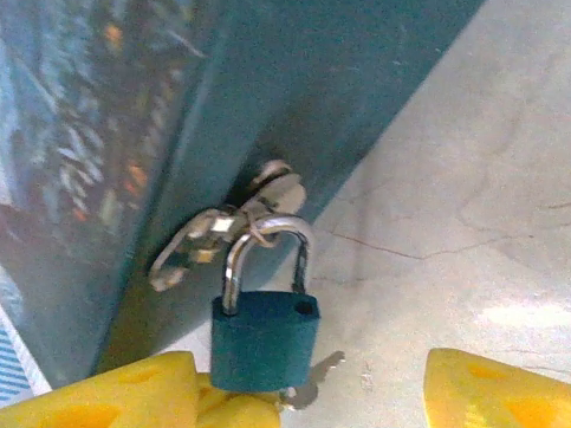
Check whether the camera can see a teal padlock. Format: JSON
=> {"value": true}
Assess if point column 294, row 415 is at a larger distance from the camera than point column 50, row 396. Format: JSON
=> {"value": true}
If I'm looking through this camera, how far away is point column 361, row 138? (in millimeters) Format: JSON
=> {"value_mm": 112}
